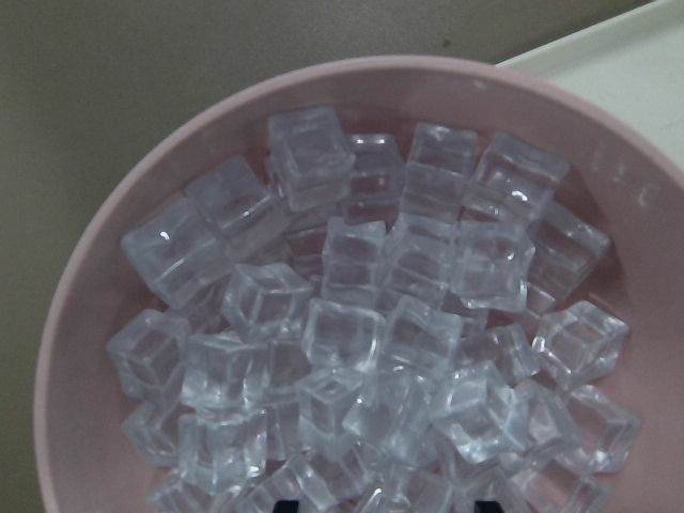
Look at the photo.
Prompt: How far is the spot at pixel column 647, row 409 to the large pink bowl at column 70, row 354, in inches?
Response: roughly 7 in

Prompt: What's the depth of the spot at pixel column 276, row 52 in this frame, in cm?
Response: I'd say 23 cm.

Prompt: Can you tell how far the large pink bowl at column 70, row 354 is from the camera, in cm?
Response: Roughly 14 cm.

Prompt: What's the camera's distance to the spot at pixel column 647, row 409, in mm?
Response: The spot at pixel column 647, row 409 sits about 168 mm away.

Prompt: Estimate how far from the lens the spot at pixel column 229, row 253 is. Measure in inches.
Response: Roughly 6 in from the viewpoint.

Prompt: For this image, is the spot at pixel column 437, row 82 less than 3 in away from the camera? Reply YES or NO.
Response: NO

